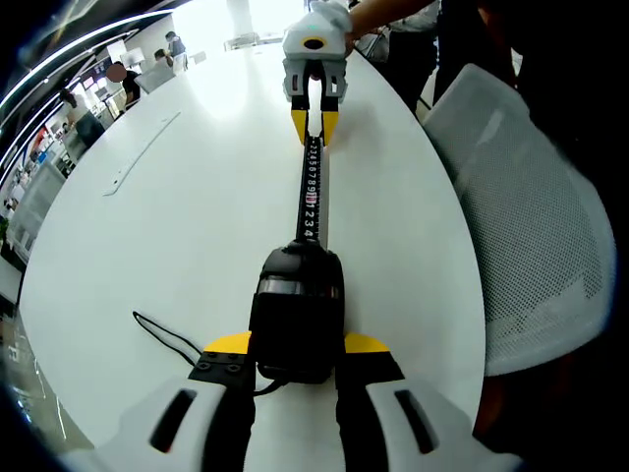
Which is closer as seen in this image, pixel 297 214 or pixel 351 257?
pixel 351 257

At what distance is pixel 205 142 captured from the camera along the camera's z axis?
0.31 metres

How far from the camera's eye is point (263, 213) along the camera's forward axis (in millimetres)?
221

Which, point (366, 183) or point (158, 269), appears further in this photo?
point (366, 183)

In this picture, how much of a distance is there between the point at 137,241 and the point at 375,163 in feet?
1.11

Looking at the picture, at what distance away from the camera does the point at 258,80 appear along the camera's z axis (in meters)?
0.49

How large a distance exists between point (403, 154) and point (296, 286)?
0.28m

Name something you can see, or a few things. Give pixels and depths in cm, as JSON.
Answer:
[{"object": "case", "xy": [296, 317], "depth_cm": 8.8}]

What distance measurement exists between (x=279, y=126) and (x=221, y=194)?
0.550 ft

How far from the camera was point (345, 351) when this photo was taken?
0.286 feet

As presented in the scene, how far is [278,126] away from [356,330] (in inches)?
12.75

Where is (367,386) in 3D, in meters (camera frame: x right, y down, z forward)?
(0.022, 0.054, 0.059)

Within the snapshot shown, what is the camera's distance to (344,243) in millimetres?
201

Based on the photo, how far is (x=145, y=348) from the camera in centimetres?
14.3

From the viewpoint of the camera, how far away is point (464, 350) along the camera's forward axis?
5.42 inches

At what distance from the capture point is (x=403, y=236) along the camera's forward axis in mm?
203

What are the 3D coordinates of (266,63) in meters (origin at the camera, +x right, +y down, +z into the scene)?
(-0.170, -0.750, 0.646)

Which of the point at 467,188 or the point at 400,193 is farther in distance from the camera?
the point at 467,188
